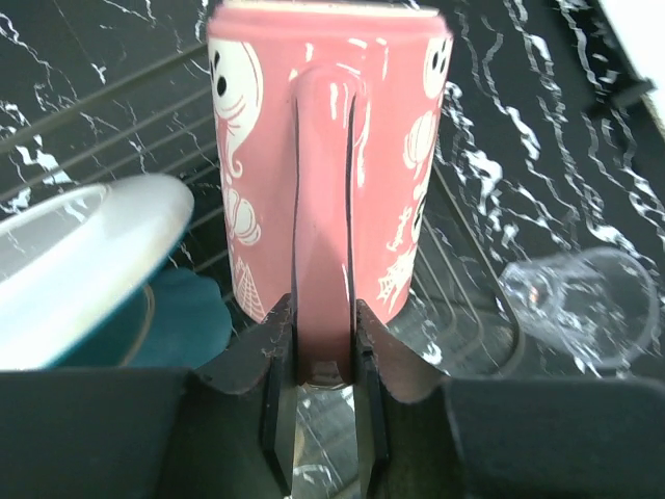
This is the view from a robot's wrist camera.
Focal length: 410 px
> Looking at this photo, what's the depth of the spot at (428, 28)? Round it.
Around 5 inches.
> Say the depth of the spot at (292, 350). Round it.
Around 4 inches.
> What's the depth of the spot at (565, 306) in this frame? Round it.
Around 15 inches.
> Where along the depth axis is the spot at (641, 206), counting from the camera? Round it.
Around 16 inches.
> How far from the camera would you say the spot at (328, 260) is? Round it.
Around 4 inches.
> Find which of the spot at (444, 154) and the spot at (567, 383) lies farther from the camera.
The spot at (444, 154).
